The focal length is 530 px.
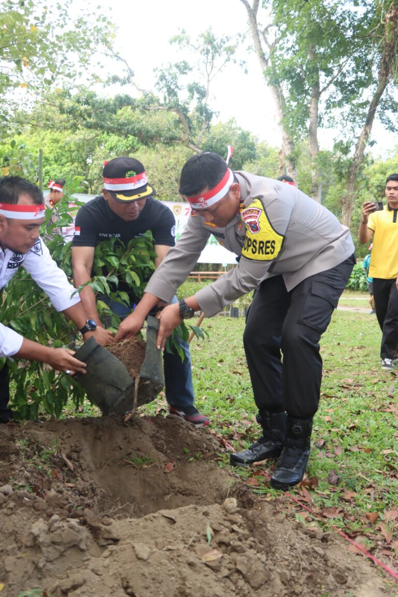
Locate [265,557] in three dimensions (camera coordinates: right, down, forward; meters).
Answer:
(0.27, 1.07, 2.19)

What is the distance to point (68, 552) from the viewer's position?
2.04m

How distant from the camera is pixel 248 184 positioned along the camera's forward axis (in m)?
3.05

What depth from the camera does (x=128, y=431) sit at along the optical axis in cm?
332

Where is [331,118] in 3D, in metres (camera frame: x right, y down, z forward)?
(5.00, -6.81, 20.09)

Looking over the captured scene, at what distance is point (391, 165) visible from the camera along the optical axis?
36.8 meters

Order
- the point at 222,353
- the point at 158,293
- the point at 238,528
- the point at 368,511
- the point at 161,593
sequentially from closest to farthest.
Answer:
1. the point at 161,593
2. the point at 238,528
3. the point at 368,511
4. the point at 158,293
5. the point at 222,353

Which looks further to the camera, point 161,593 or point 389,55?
point 389,55

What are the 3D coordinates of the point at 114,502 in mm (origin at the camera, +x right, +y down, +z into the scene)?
(-460, 1109, 2893)

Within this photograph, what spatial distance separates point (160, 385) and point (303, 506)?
1.01 m

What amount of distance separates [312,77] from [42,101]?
1020 cm

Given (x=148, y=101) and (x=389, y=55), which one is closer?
(x=389, y=55)

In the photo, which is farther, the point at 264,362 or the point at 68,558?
the point at 264,362

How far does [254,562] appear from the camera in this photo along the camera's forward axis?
83.5 inches

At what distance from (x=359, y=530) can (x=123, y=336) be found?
168 cm

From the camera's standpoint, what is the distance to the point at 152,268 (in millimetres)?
3701

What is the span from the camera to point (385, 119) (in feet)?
65.0

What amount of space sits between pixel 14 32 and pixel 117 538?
6.77 metres

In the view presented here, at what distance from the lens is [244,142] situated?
25.8 m

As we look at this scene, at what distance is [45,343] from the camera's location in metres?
3.40

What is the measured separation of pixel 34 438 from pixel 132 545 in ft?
3.97

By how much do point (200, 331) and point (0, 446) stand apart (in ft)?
4.46

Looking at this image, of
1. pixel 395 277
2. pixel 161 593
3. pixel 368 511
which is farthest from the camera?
pixel 395 277
